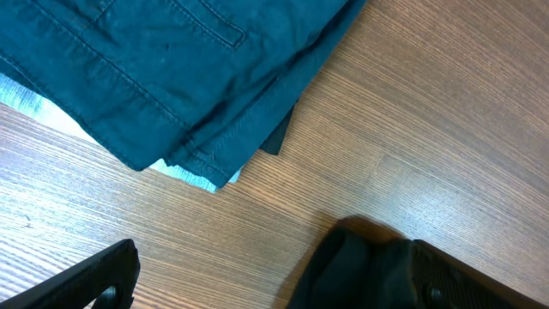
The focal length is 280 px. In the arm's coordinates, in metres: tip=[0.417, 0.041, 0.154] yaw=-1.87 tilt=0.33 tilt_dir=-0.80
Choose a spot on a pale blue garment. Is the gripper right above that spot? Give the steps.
Pale blue garment: at (33, 106)
Spot straight below the gripper: (244, 162)
Error right in the picture ~ -0.157 m
Error up in the picture ~ 0.050 m
Picture right, in the arm's axes = (cos(yaw), sin(yaw)) = (cos(-1.87), sin(-1.87)) = (-0.295, -0.956)
Picture up, in the arm's axes = (-sin(yaw), cos(yaw)) = (0.956, -0.295)
Move = error right * picture right + error up * picture up = -0.157 * (-0.295, -0.956) + 0.050 * (0.956, -0.295) = (0.094, 0.135) m
Target = tip + move = (0.417, 0.041) + (0.094, 0.135) = (0.511, 0.176) m
Length of the move = sqrt(0.094**2 + 0.135**2) = 0.165 m
Lined up (within 0.02 m)? 0.165 >= 0.02, so no
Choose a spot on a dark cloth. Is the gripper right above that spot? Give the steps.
Dark cloth: at (177, 76)
Spot straight below the gripper: (244, 162)
Error right in the picture ~ -0.042 m
Error up in the picture ~ 0.066 m
Picture right, in the arm's axes = (cos(yaw), sin(yaw)) = (cos(-1.87), sin(-1.87)) = (-0.295, -0.956)
Picture up, in the arm's axes = (-sin(yaw), cos(yaw)) = (0.956, -0.295)
Move = error right * picture right + error up * picture up = -0.042 * (-0.295, -0.956) + 0.066 * (0.956, -0.295) = (0.075, 0.021) m
Target = tip + move = (0.417, 0.041) + (0.075, 0.021) = (0.492, 0.062) m
Length of the move = sqrt(0.075**2 + 0.021**2) = 0.078 m
Lined up (within 0.02 m)? 0.078 >= 0.02, so no
